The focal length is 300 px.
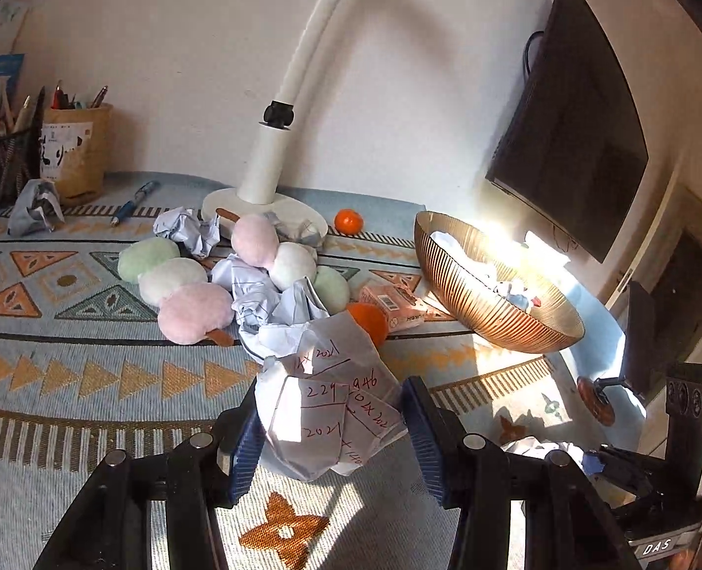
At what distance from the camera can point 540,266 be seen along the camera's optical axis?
59.3 centimetres

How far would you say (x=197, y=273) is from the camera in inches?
7.79

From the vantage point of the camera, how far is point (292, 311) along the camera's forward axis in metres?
0.180

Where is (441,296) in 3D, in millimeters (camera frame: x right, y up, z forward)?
(99, -12, 320)

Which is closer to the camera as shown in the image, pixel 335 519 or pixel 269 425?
pixel 269 425

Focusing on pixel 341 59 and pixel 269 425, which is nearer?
pixel 269 425

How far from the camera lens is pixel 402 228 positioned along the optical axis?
527 millimetres

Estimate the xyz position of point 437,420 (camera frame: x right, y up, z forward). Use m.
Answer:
(0.028, -0.042, 0.086)

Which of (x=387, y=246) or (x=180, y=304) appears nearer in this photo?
(x=180, y=304)

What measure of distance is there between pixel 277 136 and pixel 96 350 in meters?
0.294

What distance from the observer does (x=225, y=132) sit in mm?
361

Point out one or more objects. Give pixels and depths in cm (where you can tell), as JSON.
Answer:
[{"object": "pen cups", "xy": [75, 153]}, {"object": "patterned mat", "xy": [68, 419]}, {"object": "pastel plush skewers", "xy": [176, 286], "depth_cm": 17.8}, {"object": "blue pen", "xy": [127, 208], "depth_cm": 26.4}]

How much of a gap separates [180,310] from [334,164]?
0.372 metres

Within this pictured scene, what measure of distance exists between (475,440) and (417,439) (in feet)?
0.078

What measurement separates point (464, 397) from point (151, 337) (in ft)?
0.804

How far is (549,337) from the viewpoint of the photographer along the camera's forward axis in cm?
24.7

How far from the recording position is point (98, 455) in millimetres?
91

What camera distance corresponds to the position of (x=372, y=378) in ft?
0.353
